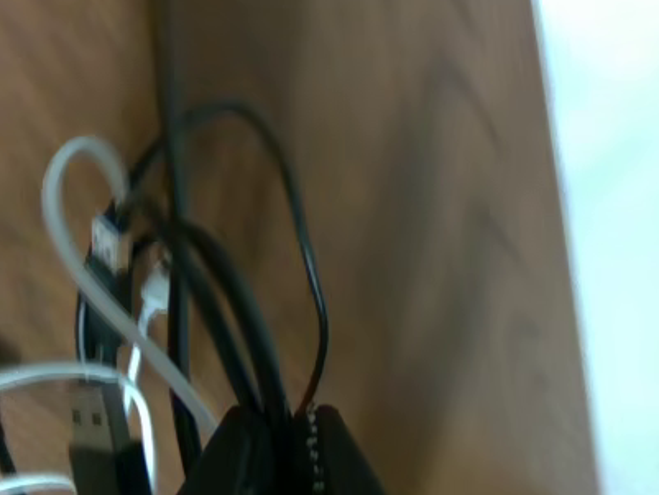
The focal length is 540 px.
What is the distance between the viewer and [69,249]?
19.3cm

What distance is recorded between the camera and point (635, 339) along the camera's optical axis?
51.0 centimetres

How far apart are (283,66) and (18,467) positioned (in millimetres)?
203

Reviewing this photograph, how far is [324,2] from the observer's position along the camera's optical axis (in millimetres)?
247

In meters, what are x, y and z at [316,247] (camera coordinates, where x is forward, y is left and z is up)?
(0.282, 0.008, 0.000)

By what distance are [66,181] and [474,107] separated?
0.25m

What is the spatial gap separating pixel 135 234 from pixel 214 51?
3.21 inches

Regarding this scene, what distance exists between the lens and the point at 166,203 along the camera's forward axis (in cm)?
21.9

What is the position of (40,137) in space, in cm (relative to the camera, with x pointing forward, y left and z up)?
(17.9, 10.2, 3.9)

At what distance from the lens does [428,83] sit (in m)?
0.31

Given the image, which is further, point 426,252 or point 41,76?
point 426,252

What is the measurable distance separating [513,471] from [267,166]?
0.43m

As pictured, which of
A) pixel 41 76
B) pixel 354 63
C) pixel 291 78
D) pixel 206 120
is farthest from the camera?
pixel 354 63

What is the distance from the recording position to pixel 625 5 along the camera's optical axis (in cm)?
32.6

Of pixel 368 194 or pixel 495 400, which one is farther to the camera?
pixel 495 400

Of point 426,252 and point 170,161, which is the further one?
point 426,252

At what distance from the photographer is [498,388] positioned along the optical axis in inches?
18.26

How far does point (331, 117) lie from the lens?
26.7cm

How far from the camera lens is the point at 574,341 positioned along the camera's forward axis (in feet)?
1.79

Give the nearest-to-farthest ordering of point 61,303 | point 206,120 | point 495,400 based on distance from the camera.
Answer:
point 61,303
point 206,120
point 495,400

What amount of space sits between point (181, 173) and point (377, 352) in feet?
0.59

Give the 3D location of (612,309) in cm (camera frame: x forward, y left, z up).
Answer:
(50.7, -25.5, -5.7)

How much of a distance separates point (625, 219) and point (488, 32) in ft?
0.64
